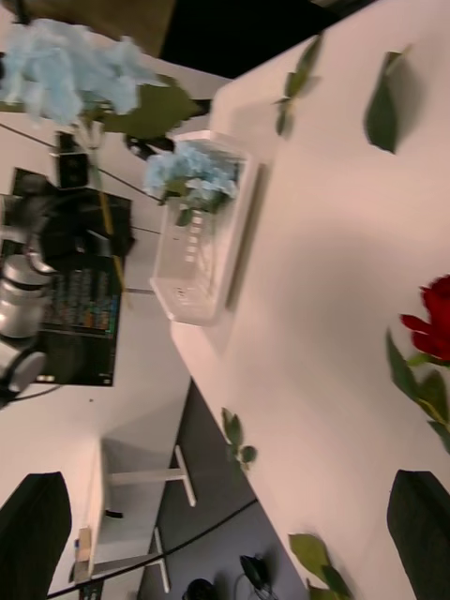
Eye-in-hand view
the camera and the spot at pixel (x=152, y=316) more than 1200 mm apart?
yep
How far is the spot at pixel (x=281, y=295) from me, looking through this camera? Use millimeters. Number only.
588
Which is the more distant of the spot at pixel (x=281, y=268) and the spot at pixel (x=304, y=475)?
spot at pixel (x=281, y=268)
